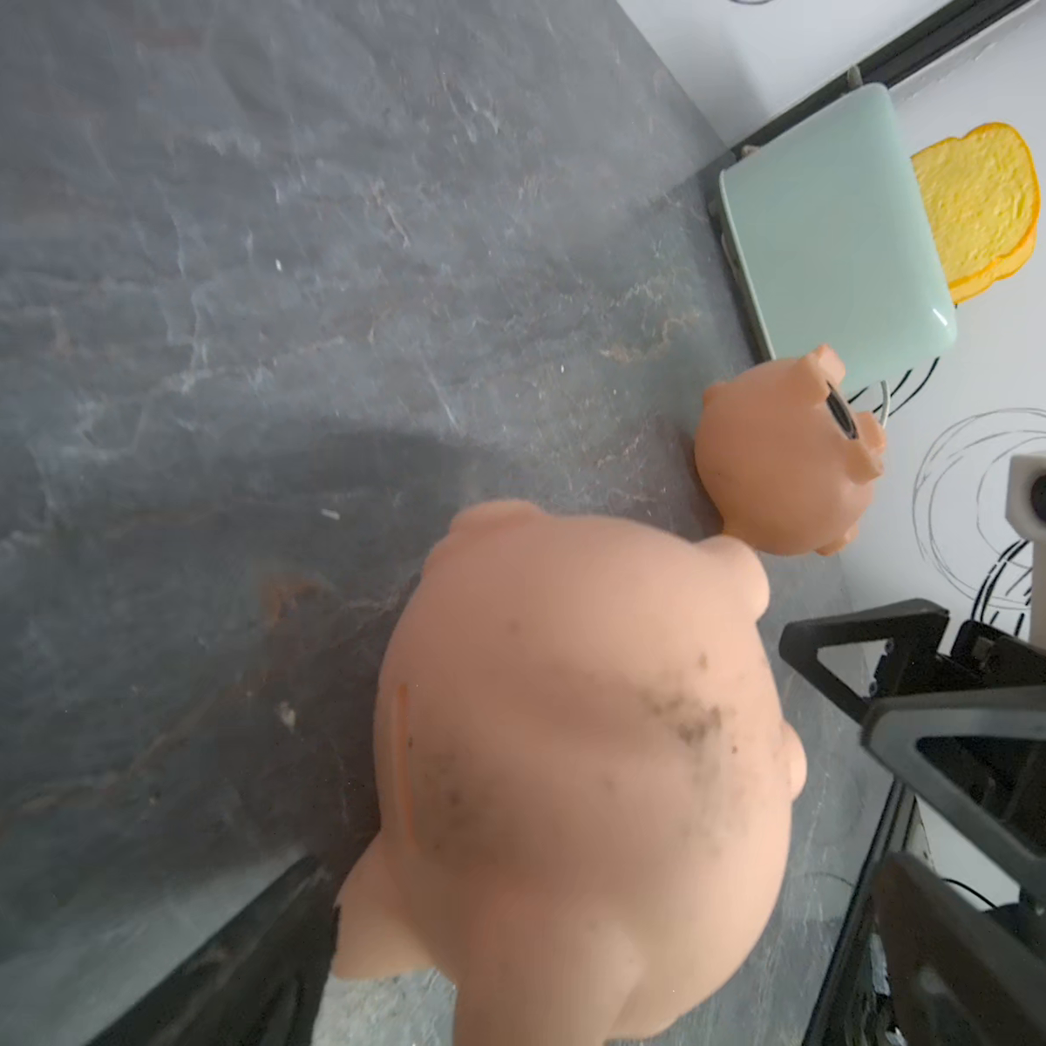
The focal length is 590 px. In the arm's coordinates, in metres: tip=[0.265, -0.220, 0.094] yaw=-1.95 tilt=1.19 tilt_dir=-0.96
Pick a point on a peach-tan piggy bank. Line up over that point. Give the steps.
Peach-tan piggy bank: pixel (785, 448)
Going straight down, the gripper lands at: (551, 857)
Error right in the picture ≈ 0.205 m
Error up in the picture ≈ 0.181 m
Picture right, in the arm's axes = (cos(yaw), sin(yaw)) = (cos(-1.95), sin(-1.95)) = (-0.370, -0.929)
Picture up, in the arm's axes = (-sin(yaw), cos(yaw)) = (0.929, -0.370)
Move = error right × picture right + error up × picture up = 0.205 × (-0.370, -0.929) + 0.181 × (0.929, -0.370) = (0.092, -0.257) m
Target = tip + move = (0.265, -0.220) + (0.092, -0.257) = (0.357, -0.477) m
Distance to move = √(0.092² + (-0.257)²) = 0.273 m
Lined up before the move (within 0.02 m)? 0.273 ≥ 0.02, so no
